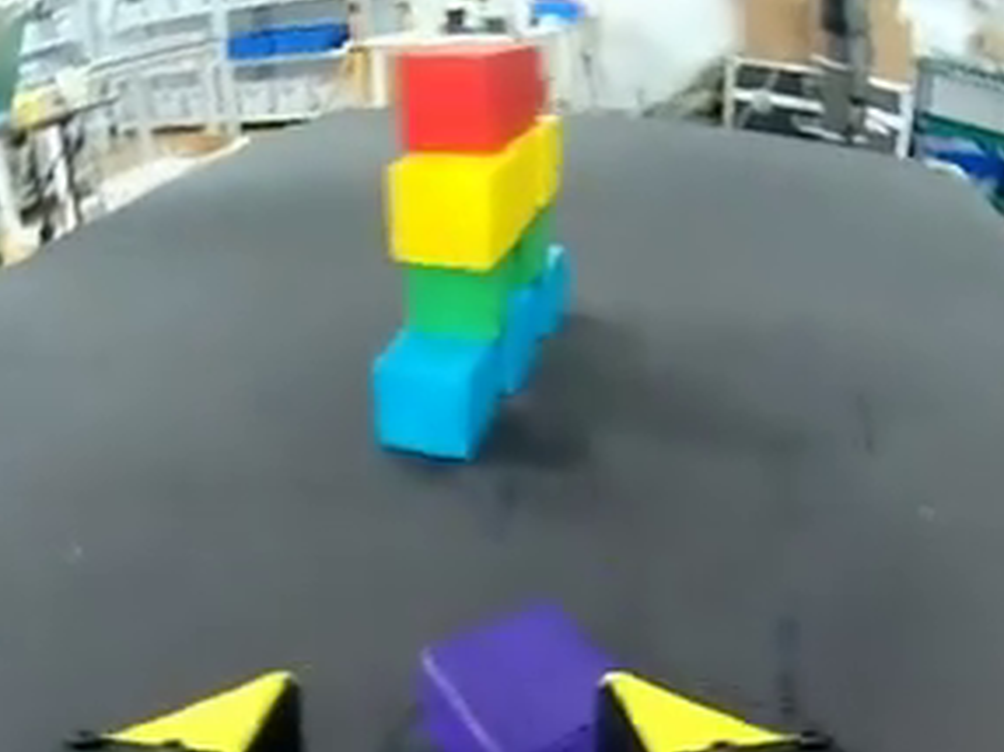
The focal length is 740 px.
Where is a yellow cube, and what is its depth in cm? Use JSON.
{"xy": [463, 208], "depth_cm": 20.3}
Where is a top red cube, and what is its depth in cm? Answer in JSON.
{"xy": [470, 96], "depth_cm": 19.8}
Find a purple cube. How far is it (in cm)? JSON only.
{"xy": [508, 687], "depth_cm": 12.6}
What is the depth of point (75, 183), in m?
1.437
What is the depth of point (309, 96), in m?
4.418
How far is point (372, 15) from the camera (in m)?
4.002
